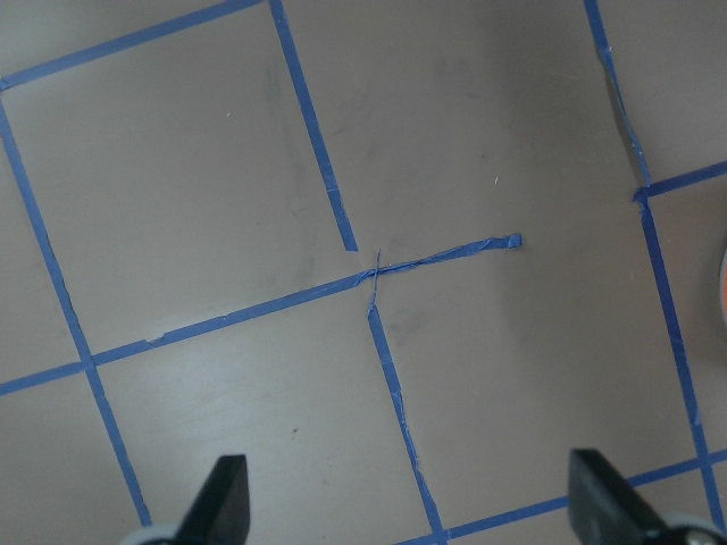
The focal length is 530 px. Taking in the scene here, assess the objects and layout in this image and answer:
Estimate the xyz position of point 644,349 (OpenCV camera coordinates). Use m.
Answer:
(0.233, 0.062, 0.438)

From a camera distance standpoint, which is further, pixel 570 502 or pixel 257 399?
pixel 257 399

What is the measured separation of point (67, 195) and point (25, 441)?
0.713ft

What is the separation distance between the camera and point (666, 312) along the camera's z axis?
17.12 inches

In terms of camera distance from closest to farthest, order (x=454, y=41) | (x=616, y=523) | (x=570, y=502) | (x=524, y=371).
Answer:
(x=616, y=523) < (x=570, y=502) < (x=454, y=41) < (x=524, y=371)

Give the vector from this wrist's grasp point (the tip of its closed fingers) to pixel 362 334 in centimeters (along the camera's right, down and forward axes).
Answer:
(-1.4, -0.8, 28.0)

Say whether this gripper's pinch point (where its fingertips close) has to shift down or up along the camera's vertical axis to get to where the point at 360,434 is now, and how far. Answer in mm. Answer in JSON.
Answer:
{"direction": "down", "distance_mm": 79}

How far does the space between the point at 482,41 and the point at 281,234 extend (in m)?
0.221

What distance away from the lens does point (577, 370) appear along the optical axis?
1.447ft

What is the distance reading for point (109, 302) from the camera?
441mm

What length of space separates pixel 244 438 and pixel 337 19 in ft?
1.158

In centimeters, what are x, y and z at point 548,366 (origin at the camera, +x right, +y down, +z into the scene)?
(15.3, 7.7, 44.1)

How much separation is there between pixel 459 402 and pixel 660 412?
17.0 centimetres

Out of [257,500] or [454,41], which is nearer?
[454,41]

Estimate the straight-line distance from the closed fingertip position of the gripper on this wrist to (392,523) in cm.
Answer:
33.9

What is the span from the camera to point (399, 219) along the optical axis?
430mm

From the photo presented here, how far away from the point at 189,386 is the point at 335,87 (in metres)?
0.276

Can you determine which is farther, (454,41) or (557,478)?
(557,478)

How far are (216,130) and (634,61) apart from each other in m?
0.336

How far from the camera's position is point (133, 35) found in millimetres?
417

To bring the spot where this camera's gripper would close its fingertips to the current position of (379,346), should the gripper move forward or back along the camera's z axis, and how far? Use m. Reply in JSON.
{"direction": "forward", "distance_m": 0.281}

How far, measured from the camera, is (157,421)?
452mm

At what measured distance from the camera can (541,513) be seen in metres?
0.455

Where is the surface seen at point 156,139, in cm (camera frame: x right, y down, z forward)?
(-16.9, -10.9, 42.6)

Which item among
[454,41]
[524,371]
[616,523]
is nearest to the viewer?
[616,523]

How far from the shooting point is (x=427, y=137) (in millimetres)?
423

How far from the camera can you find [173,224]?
0.433m
